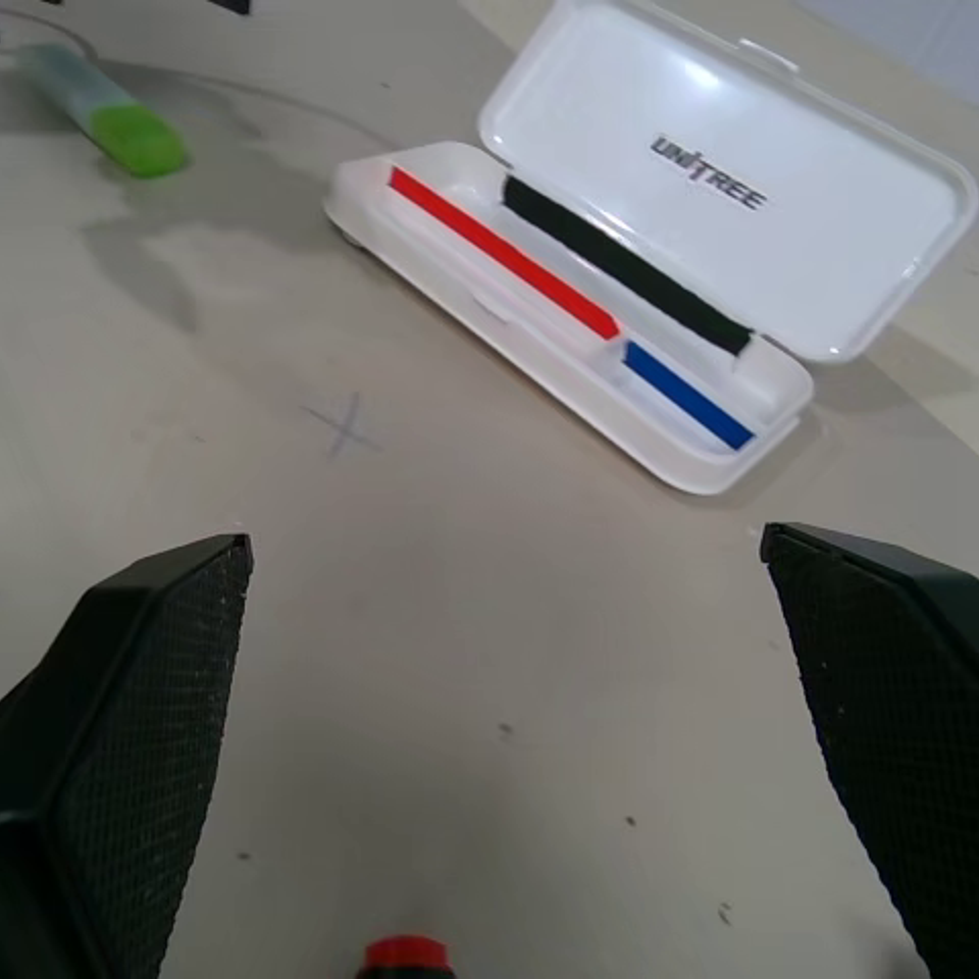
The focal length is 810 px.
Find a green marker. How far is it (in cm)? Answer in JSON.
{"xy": [100, 107], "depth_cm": 33.8}
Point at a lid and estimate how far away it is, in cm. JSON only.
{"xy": [786, 204], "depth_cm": 32.9}
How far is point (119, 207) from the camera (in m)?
0.323
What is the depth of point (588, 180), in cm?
36.3
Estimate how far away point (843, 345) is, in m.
0.322
